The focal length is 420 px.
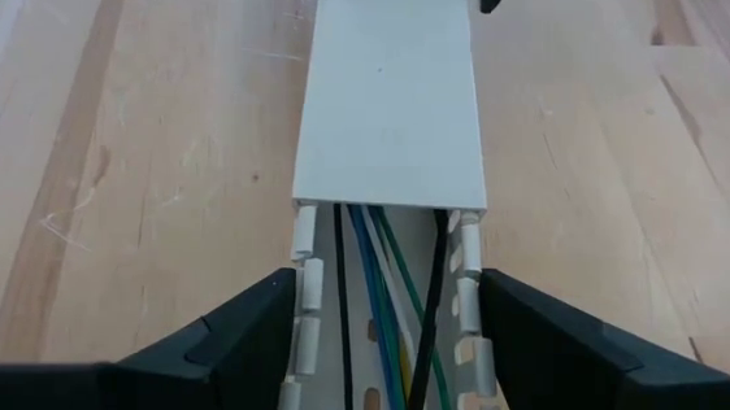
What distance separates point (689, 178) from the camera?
0.617 ft

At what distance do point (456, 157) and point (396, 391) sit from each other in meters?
0.071

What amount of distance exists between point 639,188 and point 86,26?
10.00 inches

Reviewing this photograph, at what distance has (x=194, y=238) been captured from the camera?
0.484ft

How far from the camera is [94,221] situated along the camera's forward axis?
0.146 meters

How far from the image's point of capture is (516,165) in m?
0.180

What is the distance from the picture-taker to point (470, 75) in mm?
123

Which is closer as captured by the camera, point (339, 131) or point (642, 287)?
point (339, 131)

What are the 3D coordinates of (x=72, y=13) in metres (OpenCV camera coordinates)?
(-0.135, -0.088, 0.189)

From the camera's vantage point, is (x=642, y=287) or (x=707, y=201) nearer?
(x=642, y=287)

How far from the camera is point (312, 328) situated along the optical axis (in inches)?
3.68

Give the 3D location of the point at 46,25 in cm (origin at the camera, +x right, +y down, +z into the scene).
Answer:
(-14.3, -8.1, 18.4)

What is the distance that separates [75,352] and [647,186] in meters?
0.226

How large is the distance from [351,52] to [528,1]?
0.152m

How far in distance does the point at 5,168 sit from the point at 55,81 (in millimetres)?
43

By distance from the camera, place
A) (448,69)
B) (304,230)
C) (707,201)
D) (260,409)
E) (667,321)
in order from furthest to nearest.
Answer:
(707,201) > (667,321) > (448,69) > (304,230) > (260,409)

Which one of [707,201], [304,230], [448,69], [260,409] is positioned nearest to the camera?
[260,409]

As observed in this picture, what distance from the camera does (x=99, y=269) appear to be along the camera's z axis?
13.8 centimetres

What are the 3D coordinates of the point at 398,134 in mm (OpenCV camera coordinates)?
(9, -19, 113)

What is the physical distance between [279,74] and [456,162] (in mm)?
109

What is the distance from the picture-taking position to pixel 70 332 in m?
0.128

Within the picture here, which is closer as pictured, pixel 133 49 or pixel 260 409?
pixel 260 409

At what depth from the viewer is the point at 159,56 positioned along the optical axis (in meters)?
0.183
